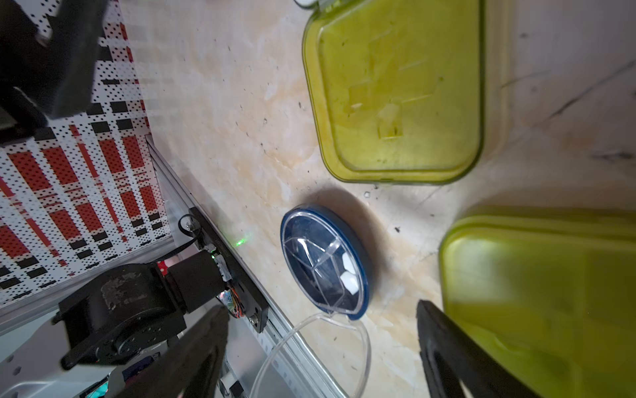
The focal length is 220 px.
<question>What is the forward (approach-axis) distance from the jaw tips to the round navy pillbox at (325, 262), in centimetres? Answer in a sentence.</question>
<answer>Projected onto the approach axis, the distance from the fingertips to the round navy pillbox at (325, 262) comes to 4.3 cm.</answer>
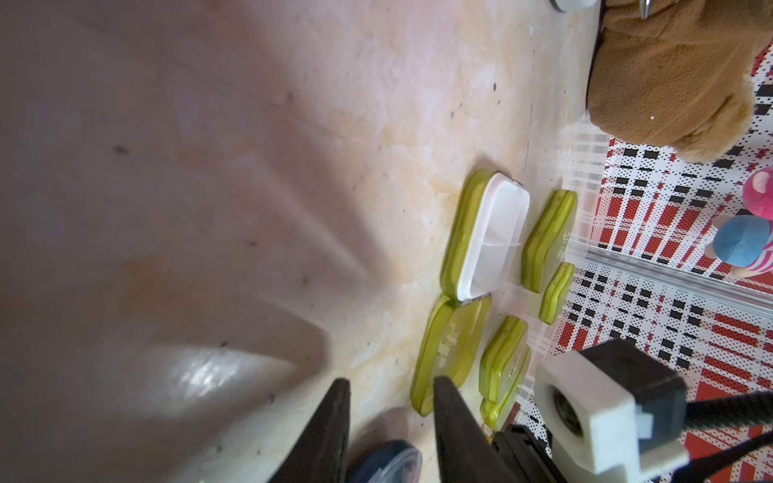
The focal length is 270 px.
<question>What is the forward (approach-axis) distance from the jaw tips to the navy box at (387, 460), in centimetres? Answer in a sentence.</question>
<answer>Projected onto the approach axis, the distance from the fingertips to the navy box at (387, 460) comes to 1.3 cm.</answer>
